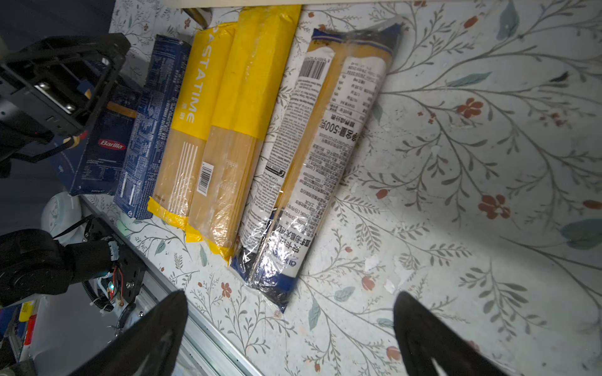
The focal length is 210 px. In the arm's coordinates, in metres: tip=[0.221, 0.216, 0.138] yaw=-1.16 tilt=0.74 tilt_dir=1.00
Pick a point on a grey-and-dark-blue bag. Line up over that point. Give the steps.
Grey-and-dark-blue bag: at (319, 156)
Where the gripper would land: (351, 255)
Offset right in the image ~ -0.023 m
Offset up in the image ~ 0.090 m
Image right, in the arm's axes = (cos(yaw), sin(yaw)) = (cos(-1.16), sin(-1.16)) = (0.399, -0.917)
Image up, in the arm's axes = (-sin(yaw), cos(yaw)) = (0.917, 0.399)
Move = offset right * image right + offset up * image up = -0.023 * (0.399, -0.917) + 0.090 * (0.917, 0.399) = (0.073, 0.057) m
Goal = tip + move = (0.221, 0.216) + (0.073, 0.057) = (0.294, 0.273) m
Distance to move = sqrt(0.073**2 + 0.057**2) = 0.093 m
Already lined up (within 0.02 m)? 0.093 >= 0.02, so no
